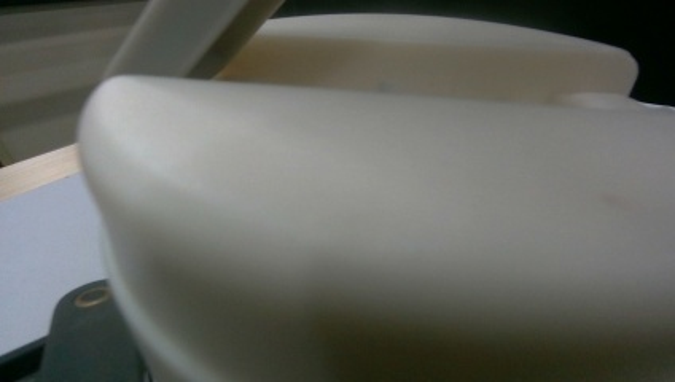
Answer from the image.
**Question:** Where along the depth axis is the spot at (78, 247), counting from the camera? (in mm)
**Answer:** About 178 mm

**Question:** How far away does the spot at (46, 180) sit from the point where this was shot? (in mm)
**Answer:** About 272 mm

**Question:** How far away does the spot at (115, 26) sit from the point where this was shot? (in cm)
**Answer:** About 114.3 cm

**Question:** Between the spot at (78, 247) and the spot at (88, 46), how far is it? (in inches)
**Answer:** About 49.1 in

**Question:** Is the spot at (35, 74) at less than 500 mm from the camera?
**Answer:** No

